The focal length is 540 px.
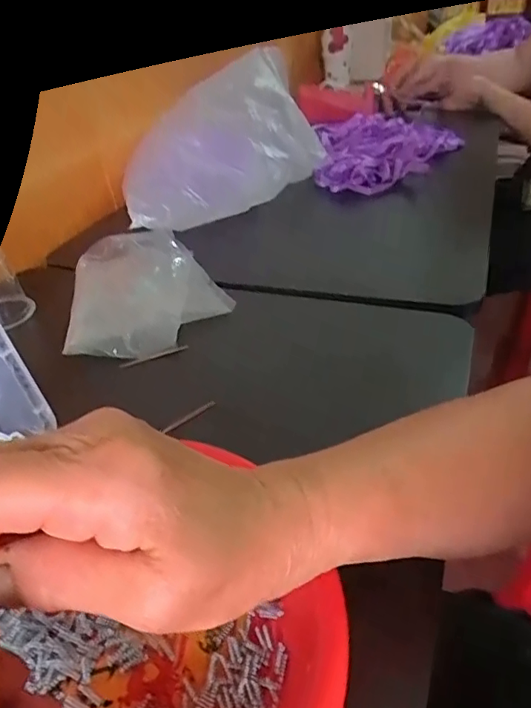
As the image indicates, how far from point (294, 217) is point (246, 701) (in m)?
0.60

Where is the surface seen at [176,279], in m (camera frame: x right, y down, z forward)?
(-0.090, -0.075, 0.545)

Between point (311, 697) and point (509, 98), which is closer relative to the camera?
point (311, 697)

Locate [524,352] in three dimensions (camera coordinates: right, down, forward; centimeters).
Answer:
(70.5, -0.5, 146.8)

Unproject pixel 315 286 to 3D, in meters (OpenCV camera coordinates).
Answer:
(0.064, -0.086, 0.692)

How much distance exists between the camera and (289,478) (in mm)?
213

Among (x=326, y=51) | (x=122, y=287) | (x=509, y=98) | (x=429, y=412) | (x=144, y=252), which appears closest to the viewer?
(x=429, y=412)

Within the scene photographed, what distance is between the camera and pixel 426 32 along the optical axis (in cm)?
131.0

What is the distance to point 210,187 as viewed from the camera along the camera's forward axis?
0.65 m

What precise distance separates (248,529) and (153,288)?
0.39 metres

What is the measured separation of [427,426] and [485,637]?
0.30 metres

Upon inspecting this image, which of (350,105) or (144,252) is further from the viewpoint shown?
(350,105)

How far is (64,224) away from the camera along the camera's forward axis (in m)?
0.75

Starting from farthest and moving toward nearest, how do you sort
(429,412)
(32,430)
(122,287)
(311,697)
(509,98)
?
(509,98) → (122,287) → (32,430) → (429,412) → (311,697)

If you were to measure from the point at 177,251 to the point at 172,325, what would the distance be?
13.7cm

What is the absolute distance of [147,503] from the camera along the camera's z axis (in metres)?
0.16

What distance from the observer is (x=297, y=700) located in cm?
22.0

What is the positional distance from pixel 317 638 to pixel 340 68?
1.34 metres

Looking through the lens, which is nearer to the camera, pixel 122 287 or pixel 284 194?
pixel 122 287

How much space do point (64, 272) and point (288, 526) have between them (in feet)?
1.58

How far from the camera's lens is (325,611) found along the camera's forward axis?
241mm

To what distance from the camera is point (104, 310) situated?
0.49 metres

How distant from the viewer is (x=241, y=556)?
0.574 ft
